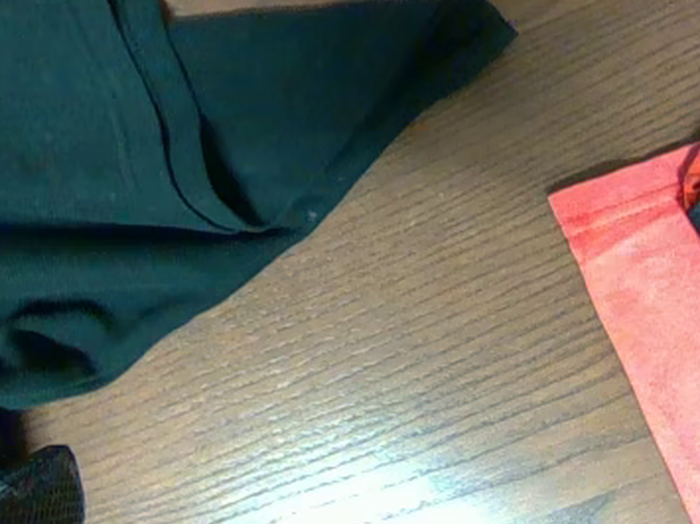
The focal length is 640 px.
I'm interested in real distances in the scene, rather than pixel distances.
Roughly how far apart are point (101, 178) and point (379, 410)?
0.494 feet

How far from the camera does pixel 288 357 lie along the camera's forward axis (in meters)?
0.259

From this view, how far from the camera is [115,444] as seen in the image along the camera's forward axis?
0.268 meters

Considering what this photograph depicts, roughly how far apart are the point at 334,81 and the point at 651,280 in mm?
148

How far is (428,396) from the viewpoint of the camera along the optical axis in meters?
0.249

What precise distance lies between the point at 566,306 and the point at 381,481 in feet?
0.327

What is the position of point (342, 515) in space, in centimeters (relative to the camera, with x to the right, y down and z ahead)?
(-0.3, 10.0, 25.2)

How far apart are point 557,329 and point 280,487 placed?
12.5cm

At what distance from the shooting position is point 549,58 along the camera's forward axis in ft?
0.816

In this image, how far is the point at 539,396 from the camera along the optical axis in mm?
243

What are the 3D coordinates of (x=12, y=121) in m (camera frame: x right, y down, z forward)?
(-0.144, -0.060, 0.282)

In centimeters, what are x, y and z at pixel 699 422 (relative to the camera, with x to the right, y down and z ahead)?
(13.1, 6.0, 23.1)

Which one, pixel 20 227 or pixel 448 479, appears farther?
pixel 20 227

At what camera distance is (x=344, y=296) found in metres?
0.257

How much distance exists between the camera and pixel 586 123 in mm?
245

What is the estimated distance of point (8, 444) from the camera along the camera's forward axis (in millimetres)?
276

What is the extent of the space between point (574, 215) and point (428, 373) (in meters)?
0.083

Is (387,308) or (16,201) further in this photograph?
(16,201)

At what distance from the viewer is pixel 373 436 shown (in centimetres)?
25.2

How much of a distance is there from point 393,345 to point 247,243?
0.237 ft

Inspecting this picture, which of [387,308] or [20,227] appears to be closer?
[387,308]
